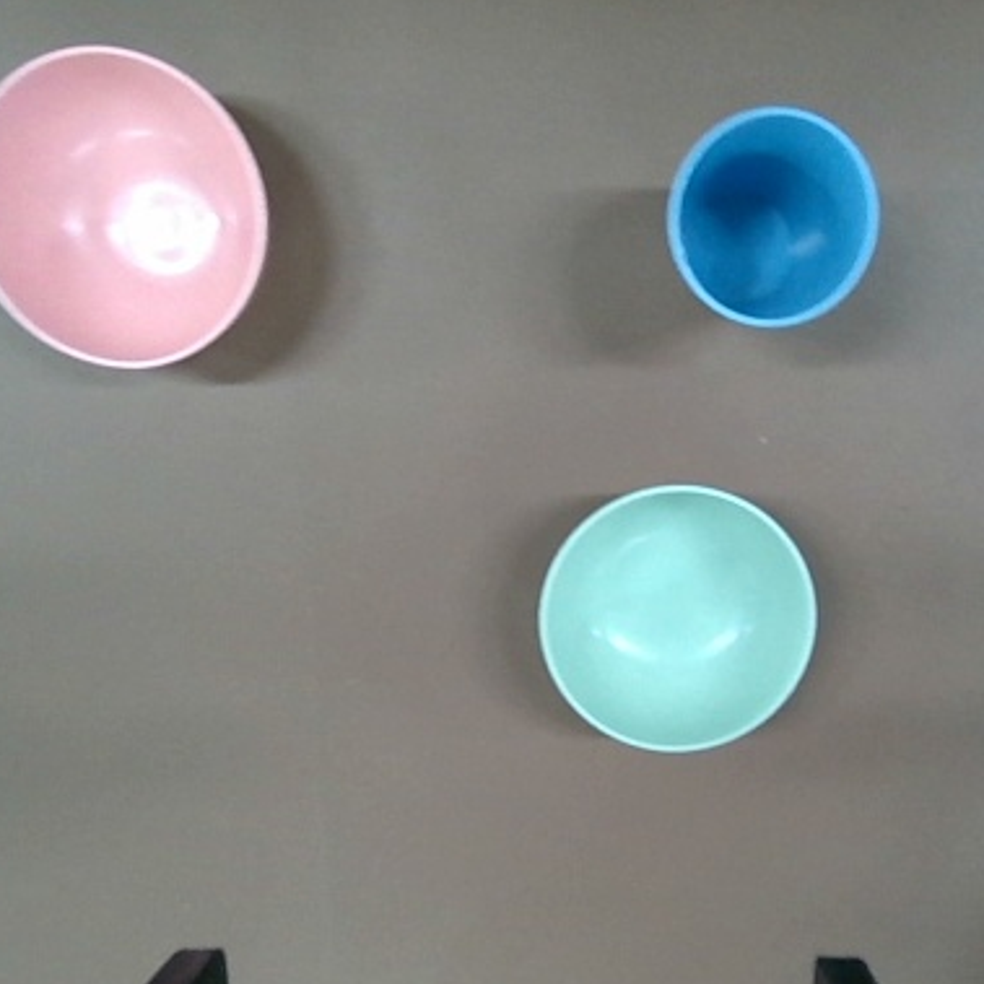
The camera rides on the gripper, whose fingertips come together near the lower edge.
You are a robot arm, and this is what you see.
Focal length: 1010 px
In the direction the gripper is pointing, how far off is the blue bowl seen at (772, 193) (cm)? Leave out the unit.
33.3
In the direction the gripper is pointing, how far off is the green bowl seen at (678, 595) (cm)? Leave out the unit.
38.1
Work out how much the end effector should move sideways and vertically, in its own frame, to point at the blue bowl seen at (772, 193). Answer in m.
right 0.097, then up 0.220
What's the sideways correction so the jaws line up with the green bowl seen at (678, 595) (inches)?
right 2.3
